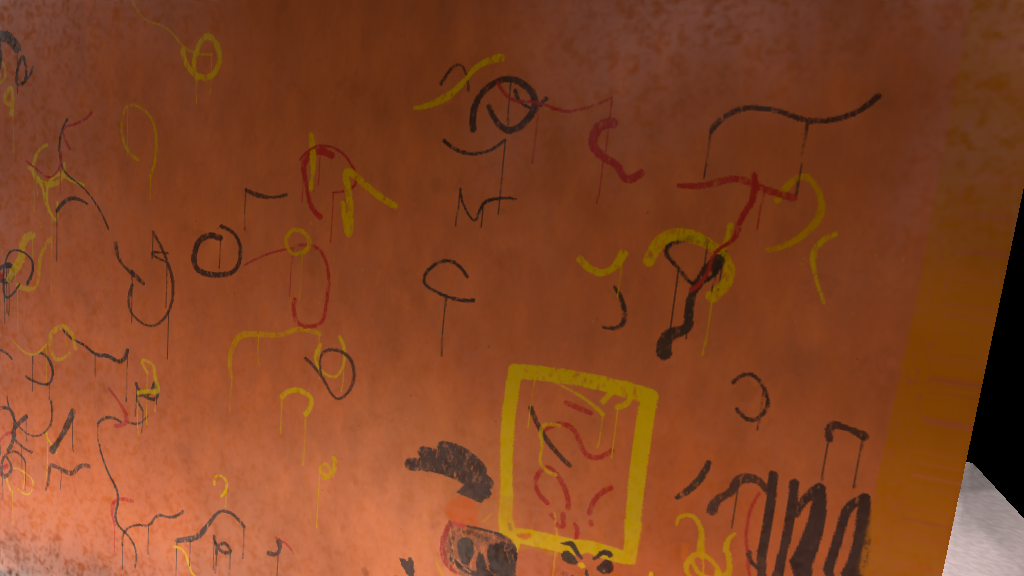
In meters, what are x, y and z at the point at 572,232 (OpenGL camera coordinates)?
(0.159, 0.146, -1.797)

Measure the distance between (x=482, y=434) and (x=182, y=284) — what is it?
1.113 meters

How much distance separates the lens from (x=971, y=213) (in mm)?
1511

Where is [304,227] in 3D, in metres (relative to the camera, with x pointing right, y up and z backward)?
(-0.625, 0.182, -2.053)

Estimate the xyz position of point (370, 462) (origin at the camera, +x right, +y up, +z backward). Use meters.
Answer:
(-0.430, -0.530, -2.072)

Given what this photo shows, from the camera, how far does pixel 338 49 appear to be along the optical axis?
6.401 feet

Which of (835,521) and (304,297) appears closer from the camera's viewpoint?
(835,521)

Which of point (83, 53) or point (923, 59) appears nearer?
point (923, 59)

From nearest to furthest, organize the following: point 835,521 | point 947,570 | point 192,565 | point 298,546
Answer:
point 835,521, point 298,546, point 192,565, point 947,570

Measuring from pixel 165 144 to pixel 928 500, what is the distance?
93.19 inches

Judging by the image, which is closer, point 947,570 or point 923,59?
point 923,59

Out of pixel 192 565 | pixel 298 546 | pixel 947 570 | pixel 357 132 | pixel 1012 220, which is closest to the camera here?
pixel 1012 220

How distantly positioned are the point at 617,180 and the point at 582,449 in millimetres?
727

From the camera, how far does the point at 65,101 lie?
2.290 metres

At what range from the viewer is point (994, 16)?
4.781 feet

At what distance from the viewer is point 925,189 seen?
153.3 centimetres

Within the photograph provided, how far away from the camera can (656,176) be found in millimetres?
1714

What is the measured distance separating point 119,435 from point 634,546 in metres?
1.795

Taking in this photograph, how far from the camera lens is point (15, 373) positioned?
2510mm

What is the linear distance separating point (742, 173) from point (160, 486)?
213.1cm

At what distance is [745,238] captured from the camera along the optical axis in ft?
5.460

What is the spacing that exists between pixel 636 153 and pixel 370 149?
75.9 cm

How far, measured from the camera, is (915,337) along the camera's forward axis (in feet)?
5.160
